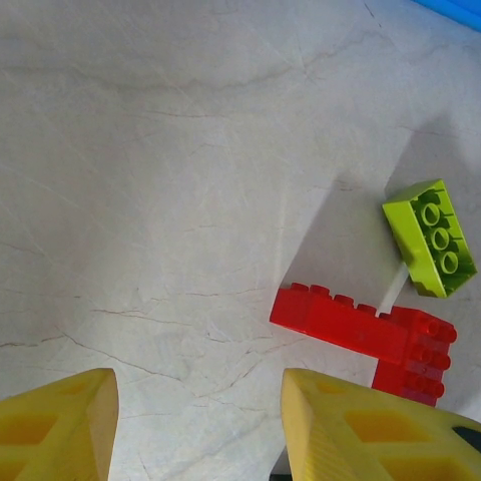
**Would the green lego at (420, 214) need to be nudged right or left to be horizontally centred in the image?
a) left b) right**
a

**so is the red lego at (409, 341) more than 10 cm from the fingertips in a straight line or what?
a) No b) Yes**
b

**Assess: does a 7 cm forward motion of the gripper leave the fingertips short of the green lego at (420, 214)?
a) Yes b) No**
a

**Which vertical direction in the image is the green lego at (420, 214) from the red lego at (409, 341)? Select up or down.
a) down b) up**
b

